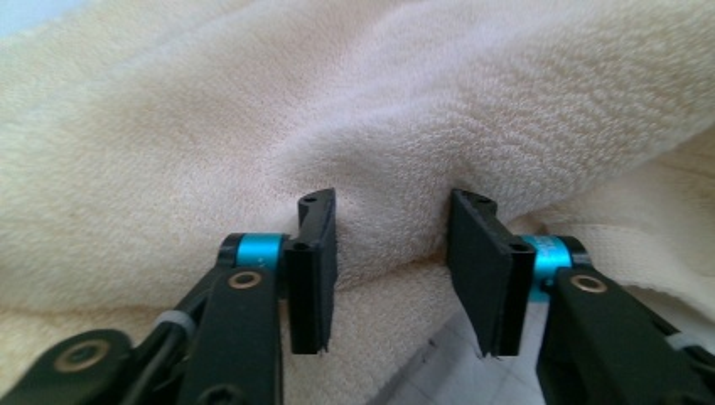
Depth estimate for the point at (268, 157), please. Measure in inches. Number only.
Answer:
5.5
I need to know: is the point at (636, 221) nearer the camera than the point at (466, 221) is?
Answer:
No.
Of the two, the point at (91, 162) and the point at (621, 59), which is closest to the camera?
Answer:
point at (621, 59)
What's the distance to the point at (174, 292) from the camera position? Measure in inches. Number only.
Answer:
4.1
